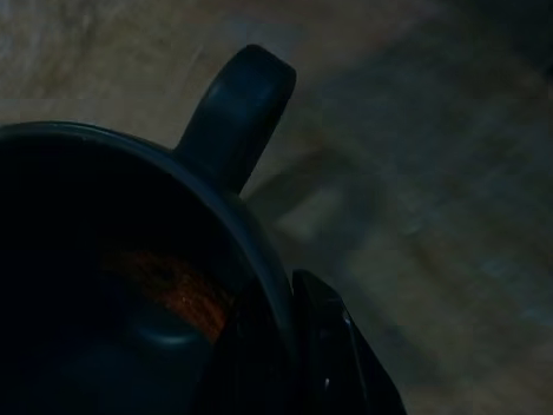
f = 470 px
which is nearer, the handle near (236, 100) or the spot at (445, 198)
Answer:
the handle near (236, 100)
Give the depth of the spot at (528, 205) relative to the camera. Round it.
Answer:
about 13 centimeters
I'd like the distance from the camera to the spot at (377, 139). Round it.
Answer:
about 14 centimeters
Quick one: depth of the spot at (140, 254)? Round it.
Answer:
about 14 centimeters
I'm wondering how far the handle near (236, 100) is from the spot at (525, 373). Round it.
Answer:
about 11 centimeters
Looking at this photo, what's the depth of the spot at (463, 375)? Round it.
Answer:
about 14 centimeters
